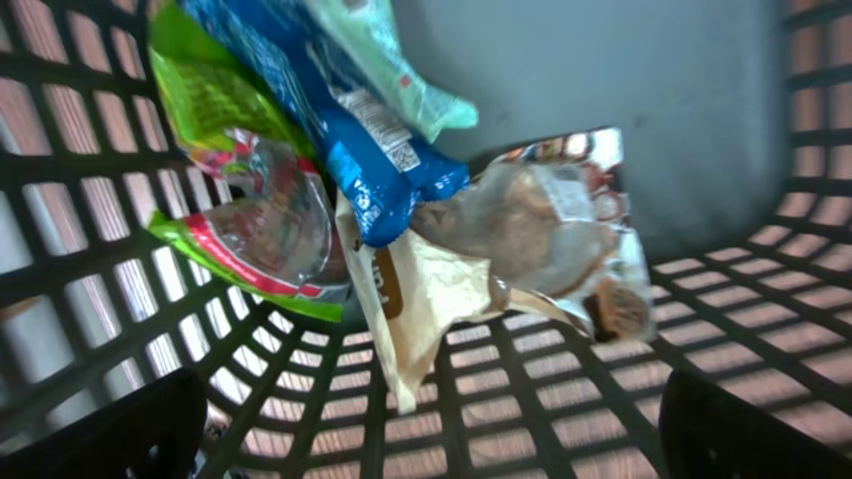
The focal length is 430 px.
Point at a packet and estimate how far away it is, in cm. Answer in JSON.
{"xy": [261, 240], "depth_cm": 21.8}
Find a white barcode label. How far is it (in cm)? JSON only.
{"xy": [386, 128], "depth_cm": 21.5}
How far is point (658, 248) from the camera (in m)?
0.297
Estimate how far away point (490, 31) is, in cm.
27.5
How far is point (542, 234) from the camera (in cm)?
26.2
